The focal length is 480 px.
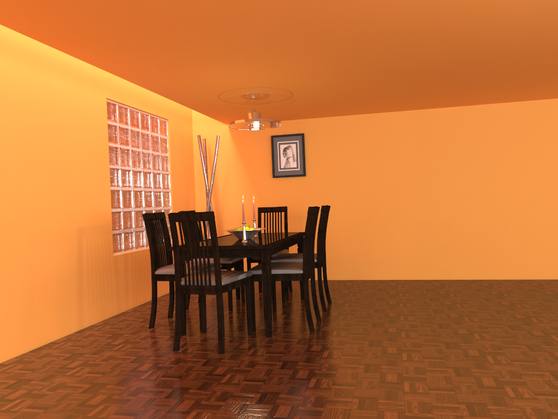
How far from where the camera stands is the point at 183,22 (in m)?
2.31

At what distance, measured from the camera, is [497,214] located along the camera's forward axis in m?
4.72

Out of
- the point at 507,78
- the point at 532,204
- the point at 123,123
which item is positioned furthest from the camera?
the point at 532,204

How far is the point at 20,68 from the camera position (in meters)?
2.93

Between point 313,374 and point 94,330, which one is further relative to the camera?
point 94,330

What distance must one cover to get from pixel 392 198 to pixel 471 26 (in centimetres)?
256

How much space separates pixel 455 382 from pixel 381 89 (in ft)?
8.04

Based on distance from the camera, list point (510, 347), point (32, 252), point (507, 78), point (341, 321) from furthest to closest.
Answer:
point (507, 78) > point (341, 321) > point (32, 252) > point (510, 347)

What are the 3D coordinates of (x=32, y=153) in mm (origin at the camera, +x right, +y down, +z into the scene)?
(-1531, -351, 3007)

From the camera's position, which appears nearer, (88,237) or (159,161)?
(88,237)

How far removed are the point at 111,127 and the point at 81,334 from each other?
5.35 ft

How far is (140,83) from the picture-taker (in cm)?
340

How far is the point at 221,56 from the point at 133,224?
6.19ft

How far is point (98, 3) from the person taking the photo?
81.1 inches

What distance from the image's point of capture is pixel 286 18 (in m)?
2.32

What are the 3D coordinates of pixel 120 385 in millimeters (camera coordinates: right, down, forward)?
(-747, 832, 2280)

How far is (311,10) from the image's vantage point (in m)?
2.23

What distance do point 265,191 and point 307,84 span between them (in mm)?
1810

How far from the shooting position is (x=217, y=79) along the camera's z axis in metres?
3.38

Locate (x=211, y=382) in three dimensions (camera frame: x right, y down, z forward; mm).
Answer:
(-318, 814, 2281)

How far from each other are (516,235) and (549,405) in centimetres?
310

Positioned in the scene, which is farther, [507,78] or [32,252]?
[507,78]

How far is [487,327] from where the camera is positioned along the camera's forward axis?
303cm
